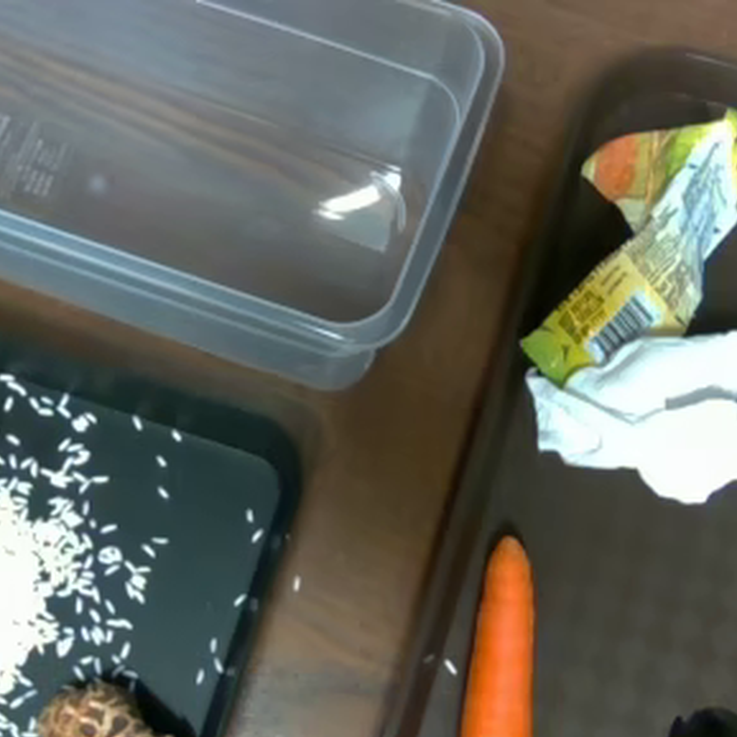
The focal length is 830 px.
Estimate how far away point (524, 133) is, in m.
0.385
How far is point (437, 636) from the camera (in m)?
0.338
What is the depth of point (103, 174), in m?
0.385
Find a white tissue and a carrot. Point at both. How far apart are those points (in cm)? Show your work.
White tissue: at (649, 416), depth ~ 32.6 cm
Carrot: at (496, 728), depth ~ 31.4 cm
Difference in the image plane ~ 13.5 cm
Depth difference = 32.6 - 31.4 = 1.2 cm
Straight-line distance = sqrt(difference in the image plane**2 + depth difference**2) = sqrt(13.5**2 + 1.2**2) = 13.6 cm
